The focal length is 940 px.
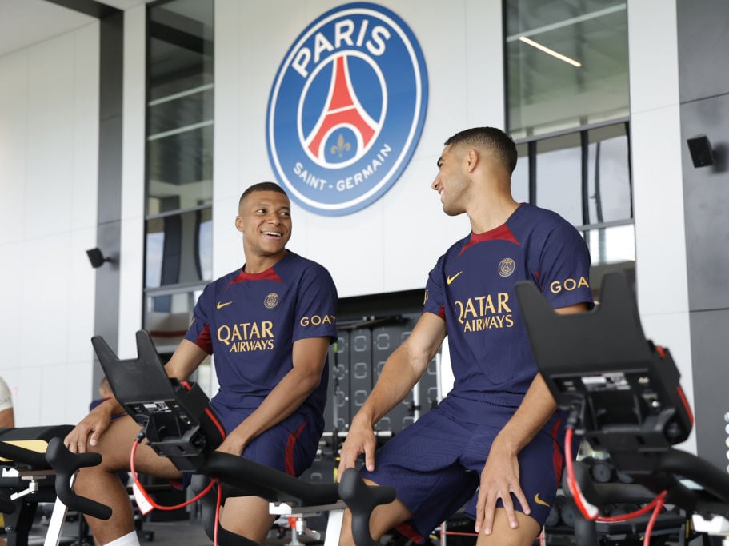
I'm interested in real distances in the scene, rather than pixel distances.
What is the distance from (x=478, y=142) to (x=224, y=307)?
103 cm

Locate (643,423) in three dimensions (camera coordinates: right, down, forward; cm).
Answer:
(41, 22, 138)

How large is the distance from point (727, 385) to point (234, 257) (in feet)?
14.6

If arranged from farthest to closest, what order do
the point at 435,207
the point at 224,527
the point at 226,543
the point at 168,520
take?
the point at 168,520
the point at 435,207
the point at 224,527
the point at 226,543

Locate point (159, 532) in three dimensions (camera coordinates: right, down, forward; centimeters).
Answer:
(-163, 207, 751)

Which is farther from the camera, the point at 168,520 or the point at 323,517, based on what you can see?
the point at 168,520

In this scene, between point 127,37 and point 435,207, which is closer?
point 435,207

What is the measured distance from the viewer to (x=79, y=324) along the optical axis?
9722mm

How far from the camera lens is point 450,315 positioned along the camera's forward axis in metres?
2.39

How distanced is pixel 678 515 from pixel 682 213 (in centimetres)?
253

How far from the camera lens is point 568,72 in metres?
6.80

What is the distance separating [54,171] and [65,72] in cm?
113

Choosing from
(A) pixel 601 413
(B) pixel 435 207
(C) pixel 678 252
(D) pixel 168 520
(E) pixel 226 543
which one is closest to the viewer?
(A) pixel 601 413

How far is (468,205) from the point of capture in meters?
2.42

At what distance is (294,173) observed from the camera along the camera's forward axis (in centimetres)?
810

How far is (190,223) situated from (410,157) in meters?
2.61

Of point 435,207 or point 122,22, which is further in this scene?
point 122,22

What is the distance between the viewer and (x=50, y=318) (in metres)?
10.0

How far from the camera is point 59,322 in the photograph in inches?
392

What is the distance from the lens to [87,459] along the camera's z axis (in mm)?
2495

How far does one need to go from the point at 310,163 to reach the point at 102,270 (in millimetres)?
2921

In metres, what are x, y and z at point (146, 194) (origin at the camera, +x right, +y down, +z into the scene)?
(-2.17, -0.78, 9.39)

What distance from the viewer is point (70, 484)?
2.47 meters
